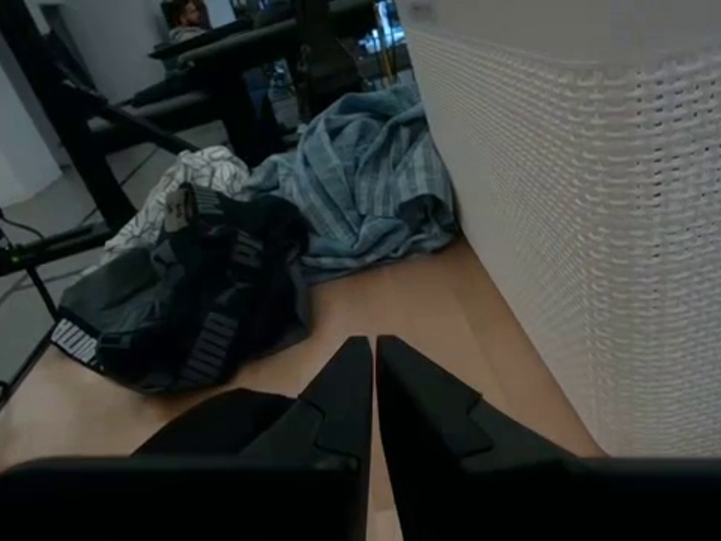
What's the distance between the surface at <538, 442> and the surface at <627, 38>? Around 12.0 cm.
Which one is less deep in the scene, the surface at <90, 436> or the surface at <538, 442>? The surface at <538, 442>.
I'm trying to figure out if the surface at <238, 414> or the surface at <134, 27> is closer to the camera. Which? The surface at <238, 414>.
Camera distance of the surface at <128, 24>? Around 370.0 cm.
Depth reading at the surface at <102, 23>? Around 368.8 cm.
